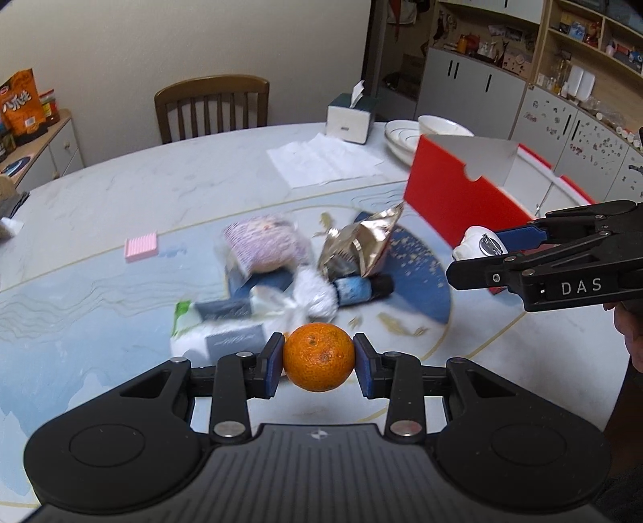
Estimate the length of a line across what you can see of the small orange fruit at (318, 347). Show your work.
Real size ~ 3.3 cm
Edges: (318, 322), (318, 391)
Apparent size = 391 - 322 = 69 px
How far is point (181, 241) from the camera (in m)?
0.335
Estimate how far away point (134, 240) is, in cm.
32.3
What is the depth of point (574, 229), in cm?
15.0
